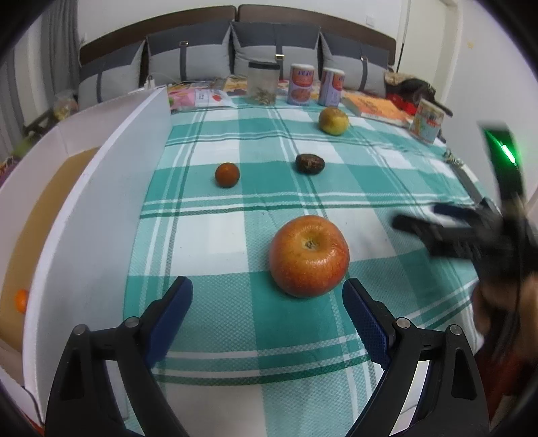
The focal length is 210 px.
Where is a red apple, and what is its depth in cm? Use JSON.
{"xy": [309, 251], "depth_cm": 14.3}
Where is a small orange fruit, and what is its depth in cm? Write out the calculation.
Pixel: (227, 175)
Endpoints: (223, 163), (231, 187)
Apparent size = sqrt((231 - 223)**2 + (187 - 163)**2) = 25 px
True size ~ 3.1 cm
Distance from the camera = focal length * true size / apparent size = 210 * 3.1 / 25 = 26.0 cm
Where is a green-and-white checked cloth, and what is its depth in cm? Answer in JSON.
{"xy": [256, 360], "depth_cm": 13.4}
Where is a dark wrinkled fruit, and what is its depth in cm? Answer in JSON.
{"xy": [307, 163], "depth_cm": 27.0}
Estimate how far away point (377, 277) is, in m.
0.185
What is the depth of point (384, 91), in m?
1.103
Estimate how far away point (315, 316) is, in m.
0.160
